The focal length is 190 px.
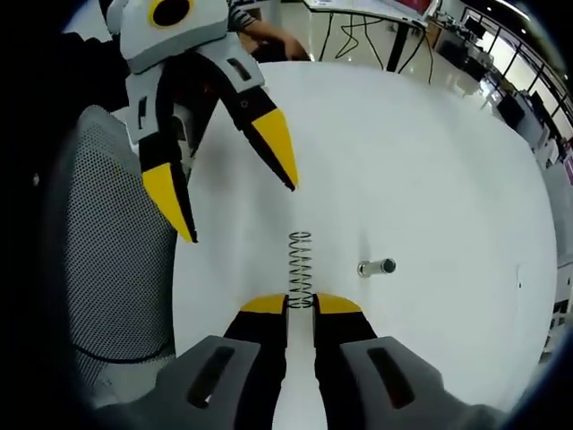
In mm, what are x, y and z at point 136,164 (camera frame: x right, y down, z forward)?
(-183, -57, 159)

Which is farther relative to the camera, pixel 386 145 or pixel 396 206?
pixel 386 145

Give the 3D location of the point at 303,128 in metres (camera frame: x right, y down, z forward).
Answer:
(0.012, -0.117, 0.244)

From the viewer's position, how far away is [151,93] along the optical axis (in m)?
0.077

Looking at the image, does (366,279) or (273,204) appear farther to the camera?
(273,204)

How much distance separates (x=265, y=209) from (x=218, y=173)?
8.2 centimetres

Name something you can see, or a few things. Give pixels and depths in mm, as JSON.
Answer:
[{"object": "spring", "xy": [300, 255], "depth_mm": 188}, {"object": "pin", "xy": [376, 267], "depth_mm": 138}]

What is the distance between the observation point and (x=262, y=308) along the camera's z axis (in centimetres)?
8.8

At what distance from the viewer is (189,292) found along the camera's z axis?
176 mm

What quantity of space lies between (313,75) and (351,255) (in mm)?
327

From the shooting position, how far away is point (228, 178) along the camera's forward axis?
0.221 m

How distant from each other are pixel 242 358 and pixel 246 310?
3.8 centimetres

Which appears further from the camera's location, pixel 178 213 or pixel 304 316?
pixel 304 316

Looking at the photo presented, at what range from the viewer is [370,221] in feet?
0.649

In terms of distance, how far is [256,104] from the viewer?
3.98 inches

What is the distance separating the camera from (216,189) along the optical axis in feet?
0.709

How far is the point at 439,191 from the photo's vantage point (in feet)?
0.684

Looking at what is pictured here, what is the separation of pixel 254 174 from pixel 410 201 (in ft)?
0.639
